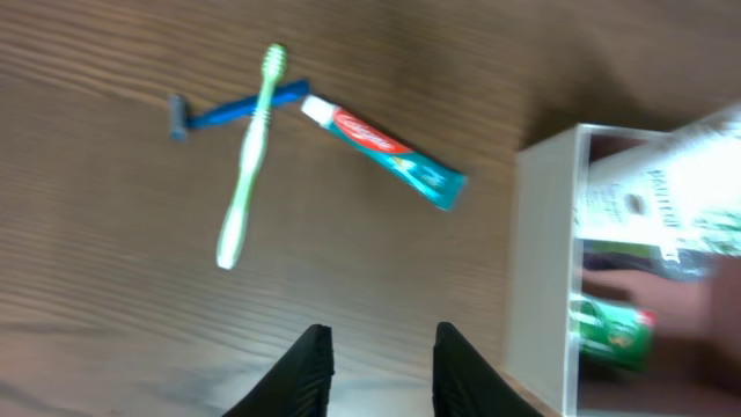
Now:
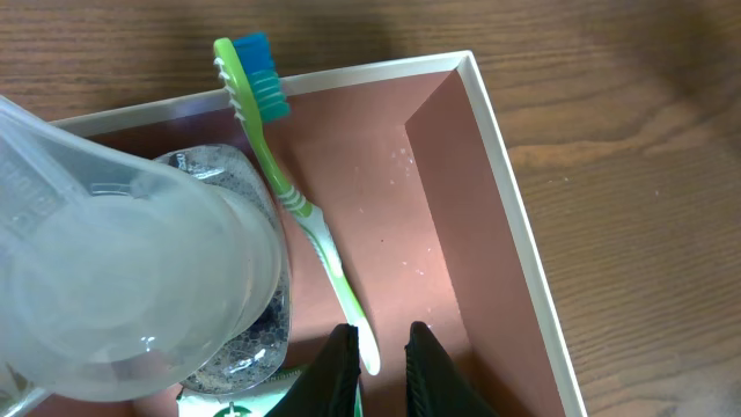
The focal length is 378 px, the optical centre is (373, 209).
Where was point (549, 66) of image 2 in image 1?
out of view
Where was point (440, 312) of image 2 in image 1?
[687, 303]
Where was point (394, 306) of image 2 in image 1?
[660, 287]
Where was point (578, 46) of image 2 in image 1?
out of view
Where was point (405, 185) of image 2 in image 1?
hidden
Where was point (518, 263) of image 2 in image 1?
out of view
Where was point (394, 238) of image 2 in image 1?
hidden
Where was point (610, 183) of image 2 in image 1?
out of view
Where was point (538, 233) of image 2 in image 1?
out of view
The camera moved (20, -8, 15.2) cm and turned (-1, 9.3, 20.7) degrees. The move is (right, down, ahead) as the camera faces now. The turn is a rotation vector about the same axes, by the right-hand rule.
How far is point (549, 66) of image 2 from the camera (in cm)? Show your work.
Same point in image 1: out of view, so can't triangulate
Depth ≈ 27.4 cm
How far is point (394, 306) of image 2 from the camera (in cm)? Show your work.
Same point in image 1: (660, 287)
Lens distortion: small
With the camera's turn undone = (660, 287) rotated by (1, -9.3, -20.7) degrees = (581, 188)
Shift in x = 581 - 394 = 187 px
Pixels from centre = 581 - 373 = 208 px
Depth = (focal length * move right - pixels from centre * move ahead) / shift = (378 * 20 - 208 * 15.2) / 187 = (7560 - 3161.6) / 187 = 4398.4 / 187 = 23.5 cm
